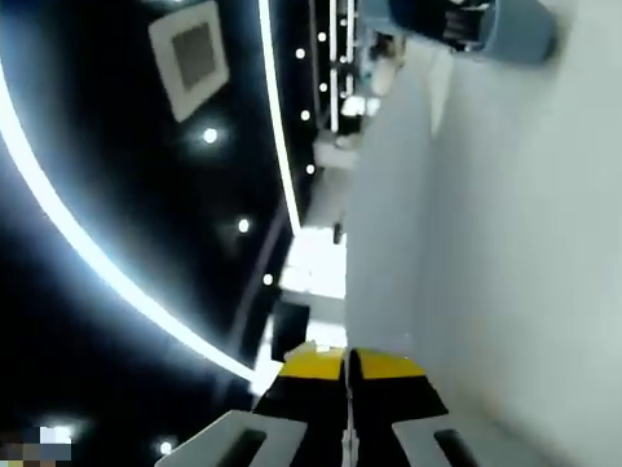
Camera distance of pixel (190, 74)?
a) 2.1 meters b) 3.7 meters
a) 2.1 meters
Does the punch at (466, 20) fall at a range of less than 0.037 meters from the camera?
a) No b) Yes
a) No
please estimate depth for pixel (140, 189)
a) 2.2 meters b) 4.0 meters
a) 2.2 meters
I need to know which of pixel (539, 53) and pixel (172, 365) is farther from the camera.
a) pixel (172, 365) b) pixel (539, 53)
a) pixel (172, 365)
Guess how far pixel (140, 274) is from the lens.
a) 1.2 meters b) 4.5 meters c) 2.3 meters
c) 2.3 meters
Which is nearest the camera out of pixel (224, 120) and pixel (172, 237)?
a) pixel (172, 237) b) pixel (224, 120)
a) pixel (172, 237)
